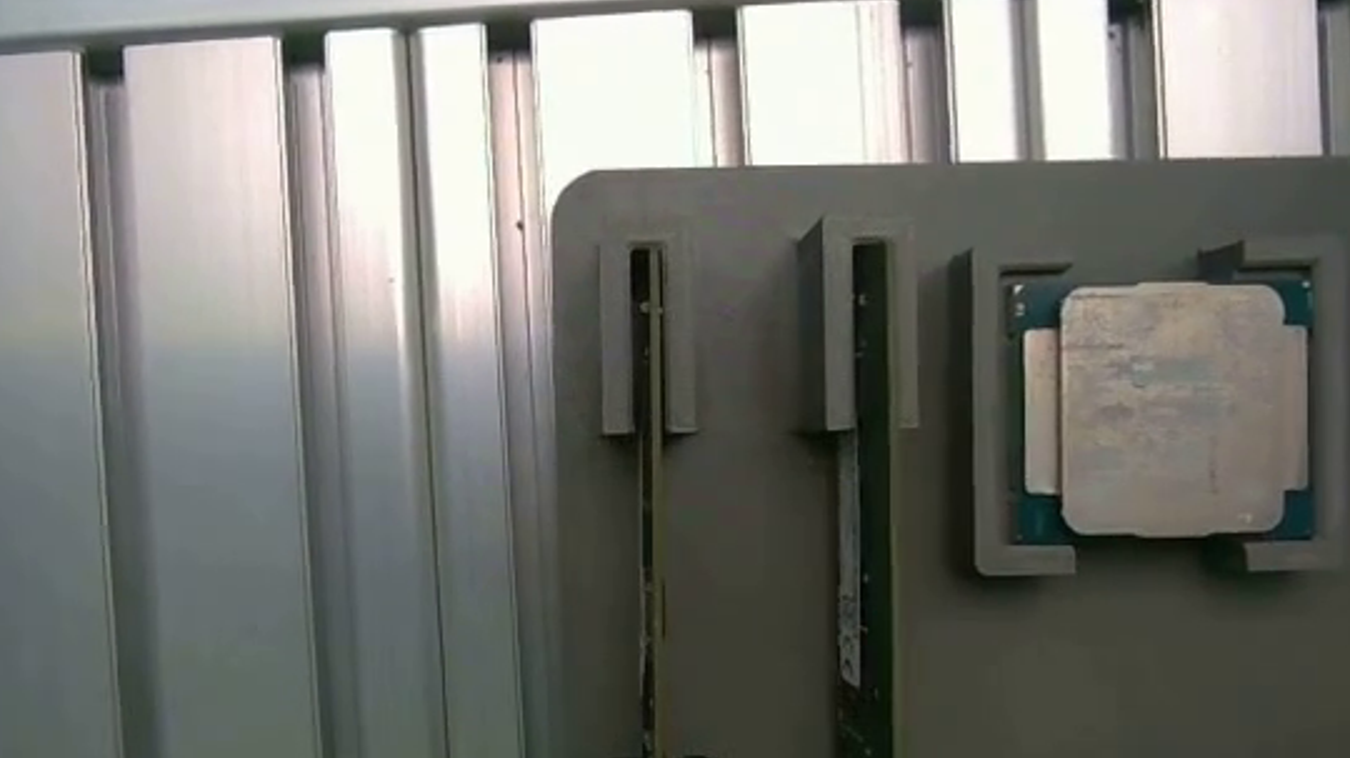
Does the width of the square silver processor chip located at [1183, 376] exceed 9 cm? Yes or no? No.
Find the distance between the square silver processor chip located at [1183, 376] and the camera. Roughly 16.6 cm.
